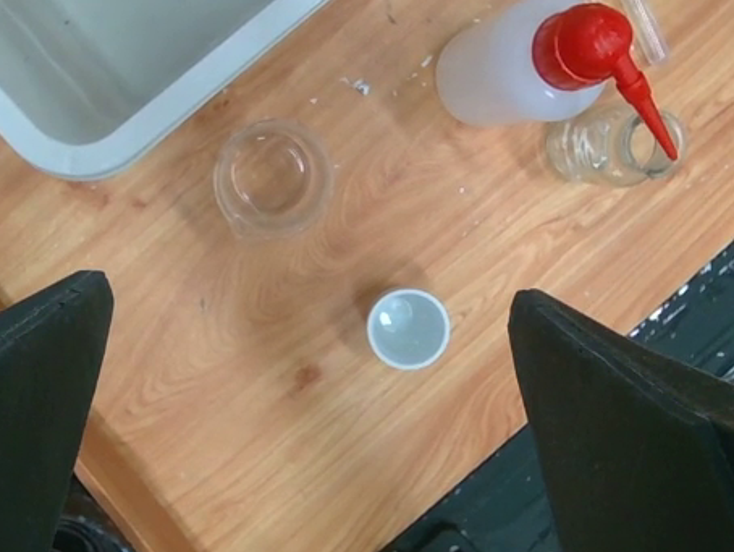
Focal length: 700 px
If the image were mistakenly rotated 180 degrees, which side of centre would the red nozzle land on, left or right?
Left

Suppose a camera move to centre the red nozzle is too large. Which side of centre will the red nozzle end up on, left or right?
Left

